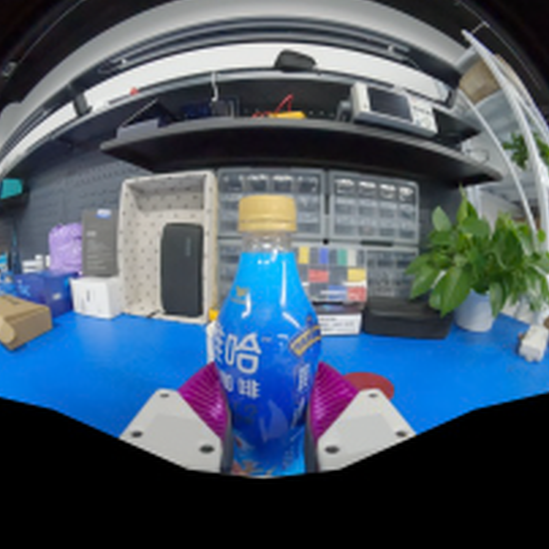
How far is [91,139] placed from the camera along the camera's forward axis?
675 mm

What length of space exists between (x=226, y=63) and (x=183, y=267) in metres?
0.783

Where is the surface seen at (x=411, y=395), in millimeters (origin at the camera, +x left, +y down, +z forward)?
(-194, 172, 258)

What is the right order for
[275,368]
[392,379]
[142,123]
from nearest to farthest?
1. [275,368]
2. [392,379]
3. [142,123]

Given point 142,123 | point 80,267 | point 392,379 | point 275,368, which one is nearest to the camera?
point 275,368

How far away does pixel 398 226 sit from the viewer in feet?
1.920

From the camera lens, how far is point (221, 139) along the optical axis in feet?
1.637

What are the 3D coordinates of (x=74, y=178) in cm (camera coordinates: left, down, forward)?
(91.4, -43.0, 71.6)

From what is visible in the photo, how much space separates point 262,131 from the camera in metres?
0.454

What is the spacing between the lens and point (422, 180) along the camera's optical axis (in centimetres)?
69.9

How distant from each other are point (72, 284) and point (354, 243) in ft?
2.511

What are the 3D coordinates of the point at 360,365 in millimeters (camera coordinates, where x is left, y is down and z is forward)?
(-144, 153, 359)

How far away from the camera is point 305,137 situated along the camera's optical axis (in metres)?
0.480

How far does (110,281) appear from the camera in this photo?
0.488 meters

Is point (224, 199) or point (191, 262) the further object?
point (224, 199)

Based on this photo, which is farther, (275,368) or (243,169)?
(243,169)

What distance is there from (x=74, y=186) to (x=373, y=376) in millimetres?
1258

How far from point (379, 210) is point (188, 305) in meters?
0.544

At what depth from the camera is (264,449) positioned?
104 millimetres

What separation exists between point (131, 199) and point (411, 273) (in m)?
0.735

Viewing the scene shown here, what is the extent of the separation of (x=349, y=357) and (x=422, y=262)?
0.963 feet

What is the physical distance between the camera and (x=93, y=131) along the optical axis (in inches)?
24.07

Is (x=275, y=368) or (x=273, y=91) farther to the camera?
(x=273, y=91)
